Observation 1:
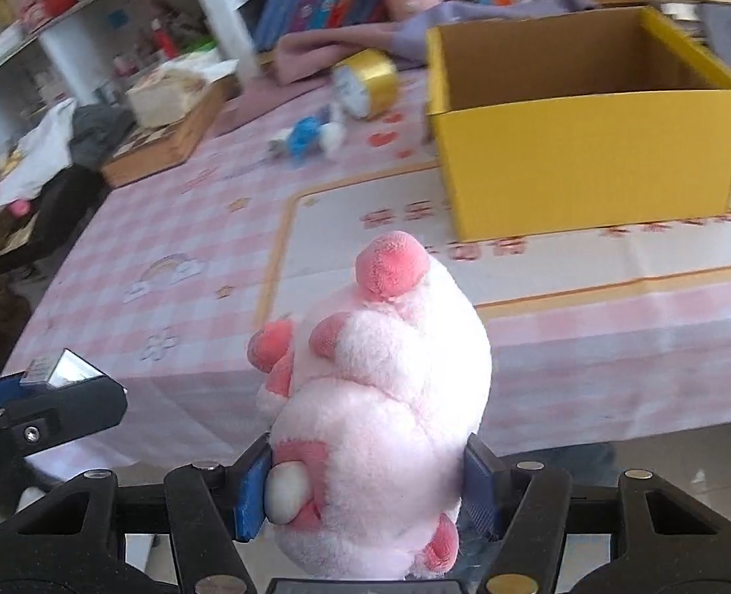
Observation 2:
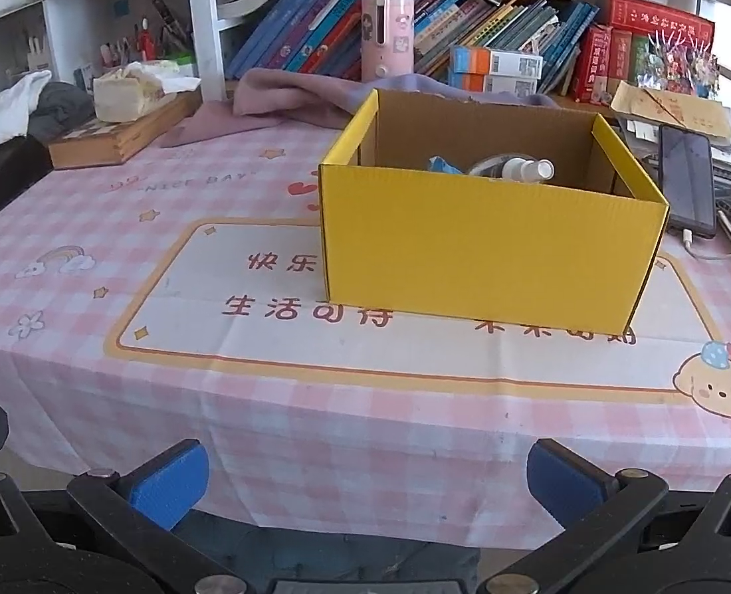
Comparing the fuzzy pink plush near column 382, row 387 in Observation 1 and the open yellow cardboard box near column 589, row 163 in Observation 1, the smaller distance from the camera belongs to the fuzzy pink plush.
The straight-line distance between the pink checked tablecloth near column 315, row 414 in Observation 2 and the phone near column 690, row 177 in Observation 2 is 521 mm.
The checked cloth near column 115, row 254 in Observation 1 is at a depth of 571 mm.
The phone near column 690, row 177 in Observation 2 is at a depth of 502 mm.
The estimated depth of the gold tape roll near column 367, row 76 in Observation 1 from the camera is 530 mm.
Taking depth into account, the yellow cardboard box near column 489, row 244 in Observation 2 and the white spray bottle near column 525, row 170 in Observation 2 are 109 mm apart.
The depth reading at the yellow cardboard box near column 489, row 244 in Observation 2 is 335 mm.
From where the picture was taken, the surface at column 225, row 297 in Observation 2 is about 404 mm away.
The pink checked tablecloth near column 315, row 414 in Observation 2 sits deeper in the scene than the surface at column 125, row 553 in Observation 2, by 255 mm.
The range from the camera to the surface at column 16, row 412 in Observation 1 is 128 mm.
